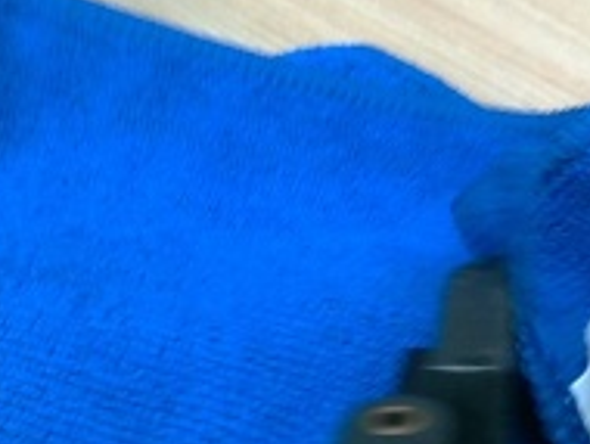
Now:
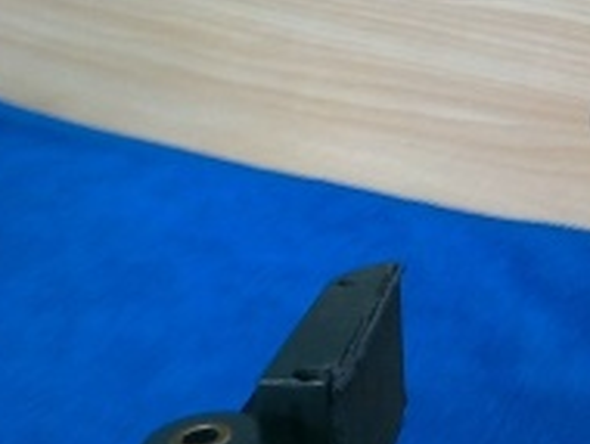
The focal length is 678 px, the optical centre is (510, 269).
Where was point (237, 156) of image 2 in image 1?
out of view
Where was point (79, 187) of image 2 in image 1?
out of view
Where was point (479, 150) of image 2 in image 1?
out of view
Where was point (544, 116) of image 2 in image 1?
out of view
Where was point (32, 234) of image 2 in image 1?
out of view
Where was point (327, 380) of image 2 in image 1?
on the gripper
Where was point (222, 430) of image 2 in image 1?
on the gripper
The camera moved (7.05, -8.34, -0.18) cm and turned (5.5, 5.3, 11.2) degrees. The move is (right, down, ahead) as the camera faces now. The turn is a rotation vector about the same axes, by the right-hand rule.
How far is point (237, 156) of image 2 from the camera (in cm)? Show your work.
Same point in image 1: out of view, so can't triangulate
Estimated depth ≈ 26.3 cm
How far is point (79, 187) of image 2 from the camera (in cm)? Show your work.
Same point in image 1: out of view, so can't triangulate
Estimated depth ≈ 24.9 cm
